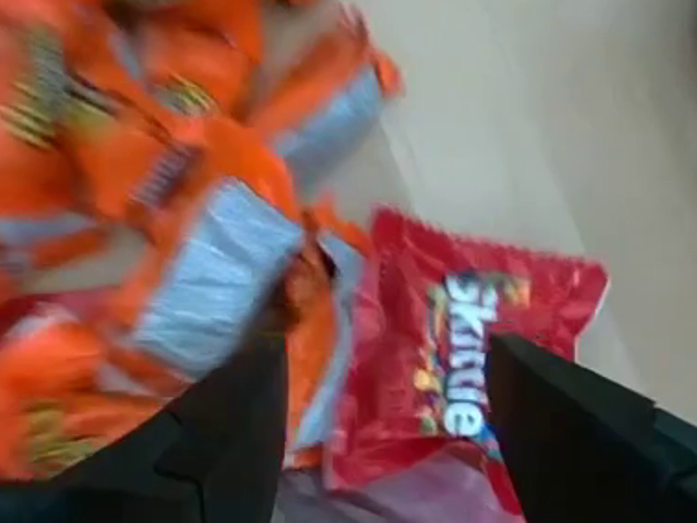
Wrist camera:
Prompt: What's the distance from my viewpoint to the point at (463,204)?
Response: Its depth is about 19.1 cm.

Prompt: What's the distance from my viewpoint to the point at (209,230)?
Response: Its depth is about 15.1 cm.

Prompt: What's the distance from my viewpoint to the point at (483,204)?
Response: Its depth is about 19.2 cm.

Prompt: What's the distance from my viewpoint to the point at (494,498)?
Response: Its depth is about 17.7 cm.

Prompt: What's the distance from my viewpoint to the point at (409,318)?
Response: Its depth is about 17.4 cm.

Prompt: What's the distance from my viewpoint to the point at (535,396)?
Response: Its depth is about 8.6 cm.

